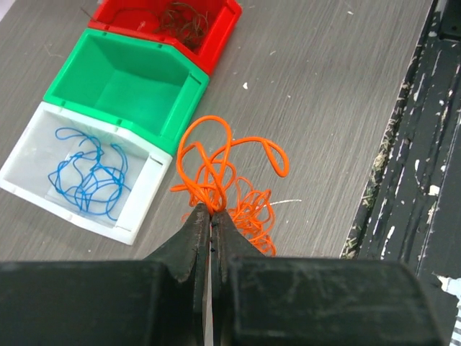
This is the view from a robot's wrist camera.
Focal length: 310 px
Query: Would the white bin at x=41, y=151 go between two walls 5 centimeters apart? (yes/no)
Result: no
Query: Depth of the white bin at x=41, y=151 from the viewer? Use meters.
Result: around 0.412 meters
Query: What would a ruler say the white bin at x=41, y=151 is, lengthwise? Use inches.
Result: around 7.3 inches
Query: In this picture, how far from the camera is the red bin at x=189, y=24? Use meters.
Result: around 0.477 meters
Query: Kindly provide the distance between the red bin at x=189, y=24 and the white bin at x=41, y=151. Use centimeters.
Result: around 28.5 centimeters
